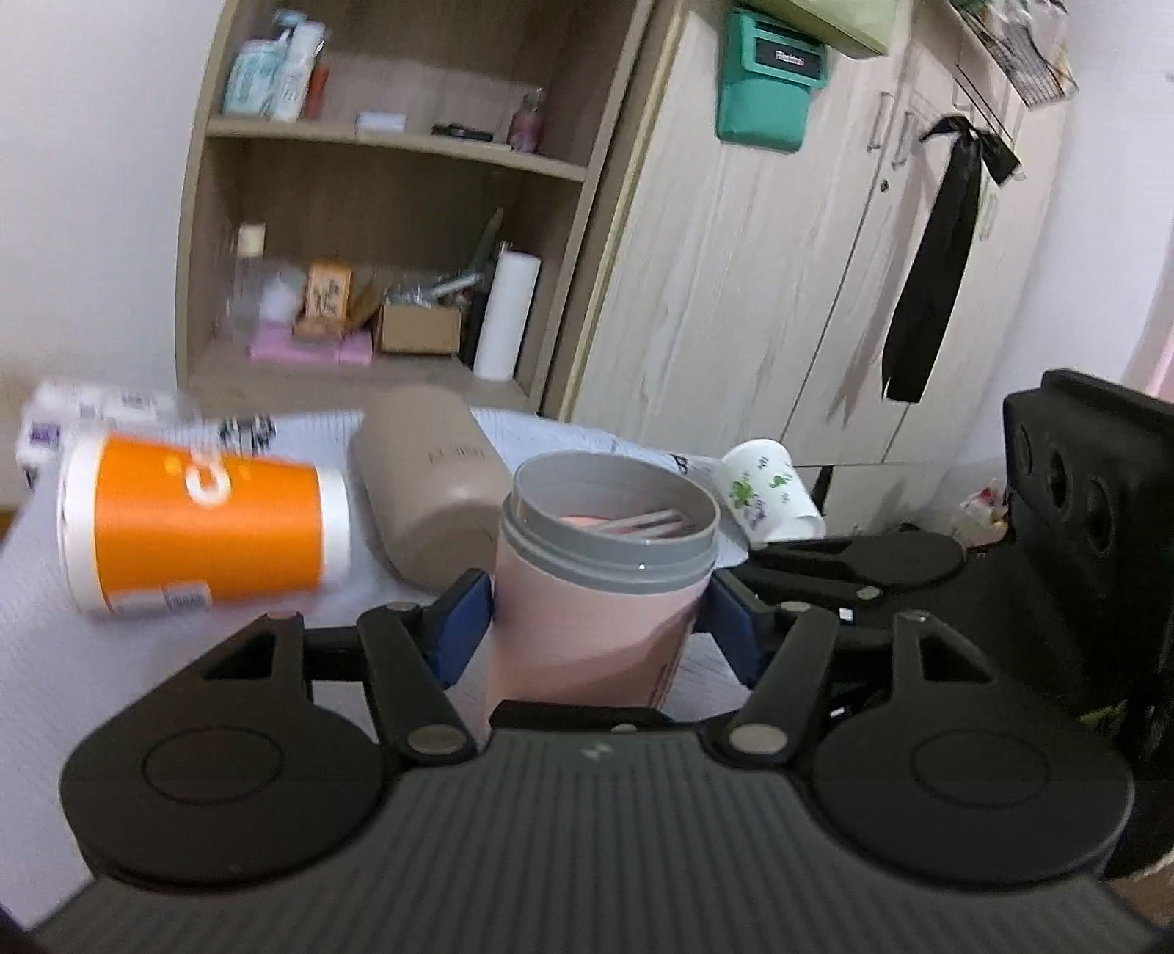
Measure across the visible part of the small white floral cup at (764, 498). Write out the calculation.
Physical size ≈ 5.9 cm
Edge pixels: (730, 517), (800, 480)
Size in pixels = √((800 - 730)² + (517 - 480)²) = 79 px
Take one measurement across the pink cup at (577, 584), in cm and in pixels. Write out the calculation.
Physical size ≈ 5.1 cm
Edge pixels: (493, 580), (704, 592)
Size in pixels = √((704 - 493)² + (592 - 580)²) = 211 px
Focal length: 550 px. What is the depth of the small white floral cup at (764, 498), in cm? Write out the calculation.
Distance from the camera = focal length · physical size / size in pixels = 550 · 5.9 / 79 = 41.1 cm
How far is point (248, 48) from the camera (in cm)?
37.9
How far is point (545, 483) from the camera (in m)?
0.147
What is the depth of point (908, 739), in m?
0.053
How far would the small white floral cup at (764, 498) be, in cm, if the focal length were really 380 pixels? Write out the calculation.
Distance from the camera = focal length · physical size / size in pixels = 380 · 5.9 / 79 = 28.4 cm
